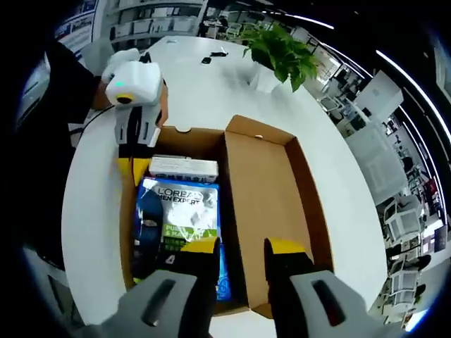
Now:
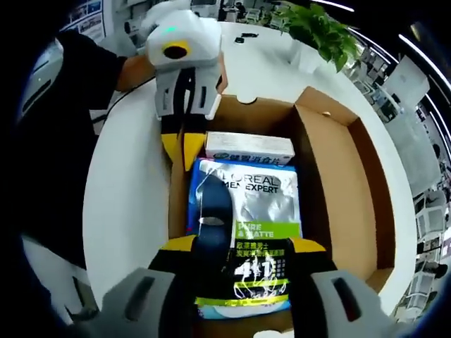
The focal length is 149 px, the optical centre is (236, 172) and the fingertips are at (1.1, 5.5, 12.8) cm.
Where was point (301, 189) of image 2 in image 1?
[222, 202]
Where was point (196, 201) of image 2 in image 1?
[139, 208]
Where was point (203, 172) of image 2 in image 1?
[145, 187]
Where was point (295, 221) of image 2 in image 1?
[213, 227]
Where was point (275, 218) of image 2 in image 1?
[195, 224]
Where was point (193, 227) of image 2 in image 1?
[137, 226]
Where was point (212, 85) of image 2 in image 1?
[152, 121]
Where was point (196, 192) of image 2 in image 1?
[140, 202]
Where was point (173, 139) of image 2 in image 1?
[126, 162]
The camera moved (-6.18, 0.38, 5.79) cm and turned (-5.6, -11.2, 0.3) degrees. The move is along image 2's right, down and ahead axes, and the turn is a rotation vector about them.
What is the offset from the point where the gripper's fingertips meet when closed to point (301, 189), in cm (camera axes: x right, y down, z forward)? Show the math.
Match in image 1: (222, 202)
Lens distortion: too large to triangulate
Estimated depth ≈ 18.1 cm
Right of the camera ≈ 8.6 cm
Down from the camera ≈ 2.2 cm
From the fingertips = (right, down, depth) − fingertips = (8.6, 2.2, 18.1) − (1.1, 5.5, 12.8) = (7.5, -3.3, 5.3) cm
Between the fingers? no
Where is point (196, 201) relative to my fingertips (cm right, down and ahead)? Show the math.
Match in image 1: (139, 208)
Lens distortion: too large to triangulate
Estimated depth ≈ 15.4 cm
Right of the camera ≈ -4.3 cm
Down from the camera ≈ 3.1 cm
From the fingertips = (right, down, depth) − fingertips = (-4.3, 3.1, 15.4) − (1.1, 5.5, 12.8) = (-5.4, -2.4, 2.6) cm
Between the fingers? no
